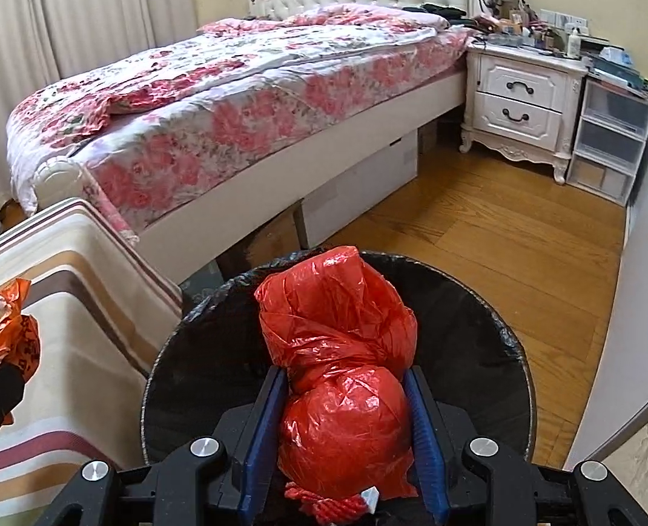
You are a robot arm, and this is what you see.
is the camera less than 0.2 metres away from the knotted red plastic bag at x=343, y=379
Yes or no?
yes
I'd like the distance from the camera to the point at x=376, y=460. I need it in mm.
about 89 millimetres
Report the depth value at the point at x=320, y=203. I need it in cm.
about 116.5 centimetres
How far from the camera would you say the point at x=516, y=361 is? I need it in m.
about 0.222 metres
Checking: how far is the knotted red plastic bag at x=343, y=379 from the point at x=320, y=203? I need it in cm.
about 108.6 centimetres
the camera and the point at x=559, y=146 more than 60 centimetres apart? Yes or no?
yes
